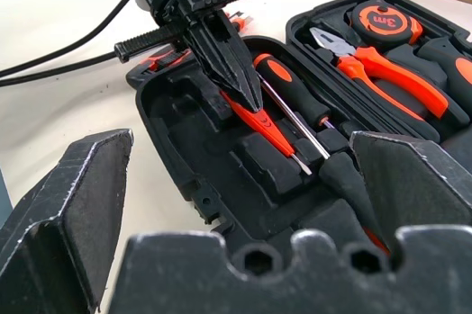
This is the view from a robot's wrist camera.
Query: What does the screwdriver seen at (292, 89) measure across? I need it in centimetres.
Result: 2.1 cm.
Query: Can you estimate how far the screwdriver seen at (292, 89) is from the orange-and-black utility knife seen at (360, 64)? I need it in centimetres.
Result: 6.4 cm.
